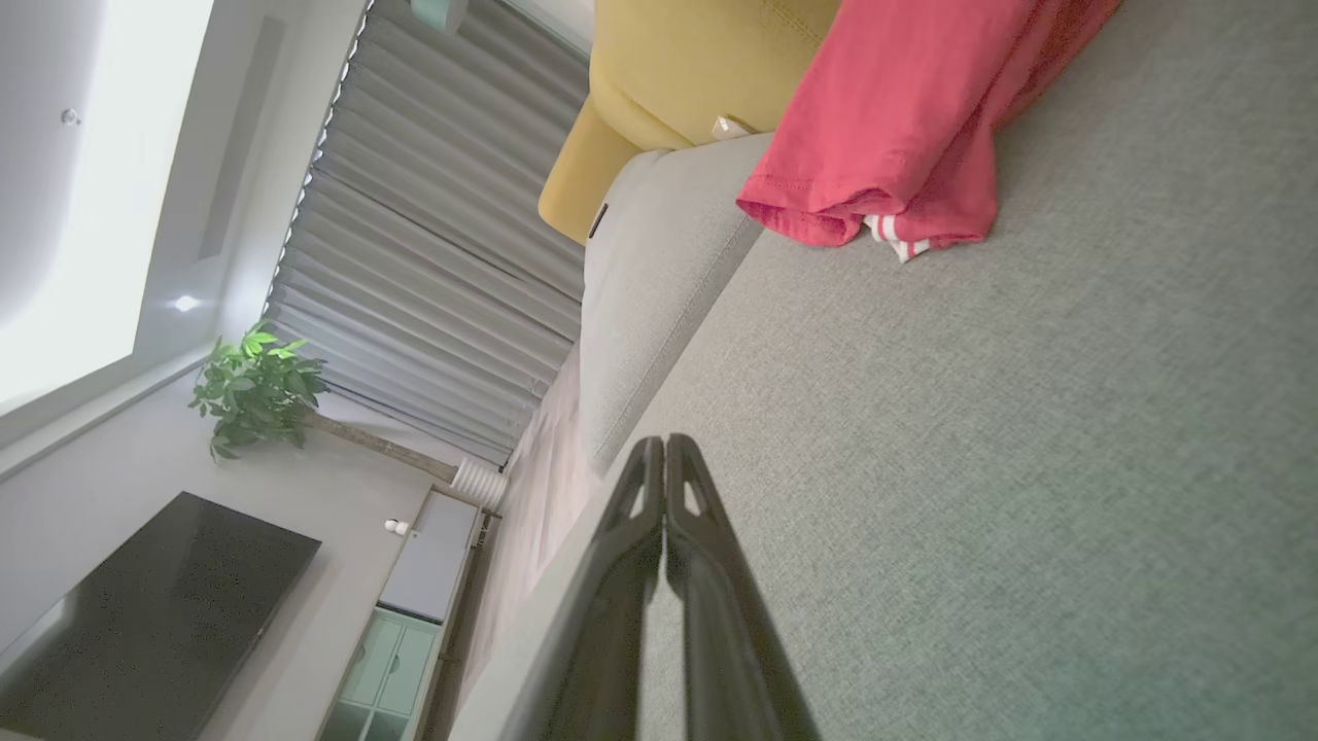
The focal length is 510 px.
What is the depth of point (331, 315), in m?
3.718
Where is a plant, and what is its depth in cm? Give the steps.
Location: (252, 386)
Opposite edges: (229, 459), (279, 341)
Apparent size = sqrt((279 - 229)^2 + (459 - 341)^2) = 128 px
True size ≈ 80.0 cm
Distance = focal length * true size / apparent size = 510 * 80.0 / 128 = 318.8 cm
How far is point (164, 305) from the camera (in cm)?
295.1
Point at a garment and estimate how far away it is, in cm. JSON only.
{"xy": [906, 113], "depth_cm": 19.8}
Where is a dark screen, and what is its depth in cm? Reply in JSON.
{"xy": [134, 618], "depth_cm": 192.5}
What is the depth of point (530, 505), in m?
2.647
